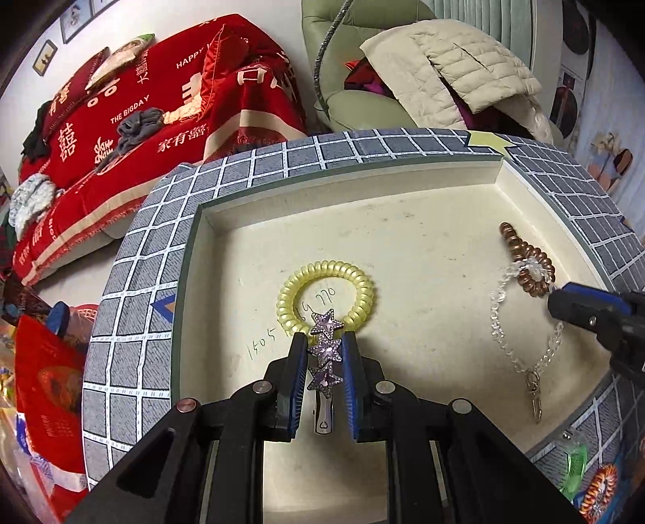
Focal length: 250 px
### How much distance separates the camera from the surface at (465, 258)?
15.7 cm

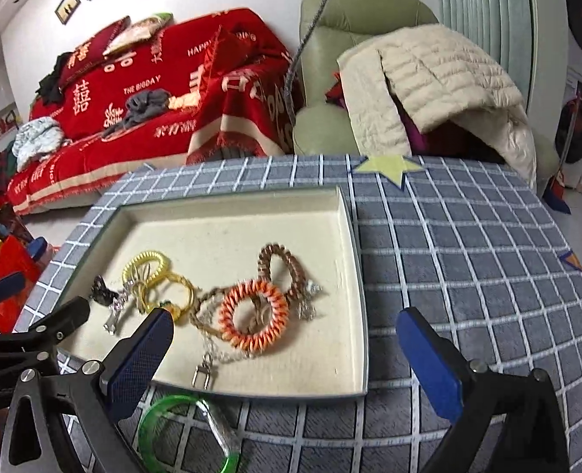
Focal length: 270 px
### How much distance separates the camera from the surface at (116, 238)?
29.4 cm

